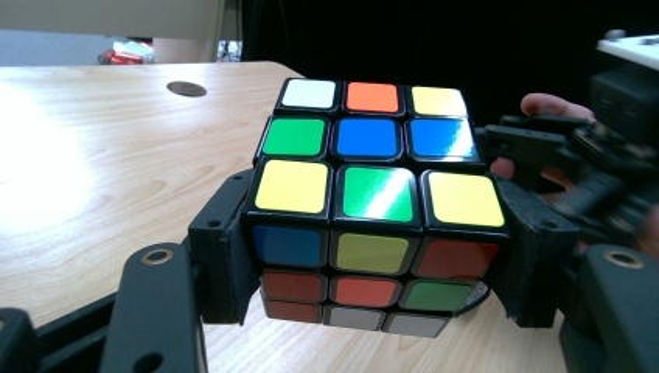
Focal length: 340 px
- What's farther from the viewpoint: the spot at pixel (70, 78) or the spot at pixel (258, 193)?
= spot at pixel (70, 78)
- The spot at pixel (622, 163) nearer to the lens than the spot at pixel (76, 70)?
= Yes
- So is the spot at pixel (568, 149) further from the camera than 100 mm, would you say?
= Yes
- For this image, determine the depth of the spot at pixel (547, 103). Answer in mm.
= 245
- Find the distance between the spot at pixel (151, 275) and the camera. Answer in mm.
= 64
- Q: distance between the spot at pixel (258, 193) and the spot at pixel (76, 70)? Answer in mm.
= 440
